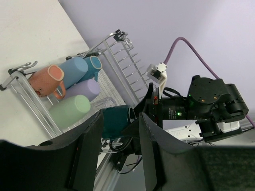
> If the hand keeps moving straight where it points, how far until the fingertips are level with the orange mug near (47, 79) (millimetres)? No need to be exact.
195
> For this image, determine the depth of the teal-blue mug near (95, 62). Use millimetres. No need to be exact.
531
> Relative to the gripper, how far over to the left or right is the orange mug near (47, 79) (millimetres)? No need to be exact. Positive means right.
-196
> how much further forward from the fingertips to the light blue mug near (75, 69)
Use millimetres. No need to be exact.
264
> left or right for the teal-blue mug near (95, 62)
left
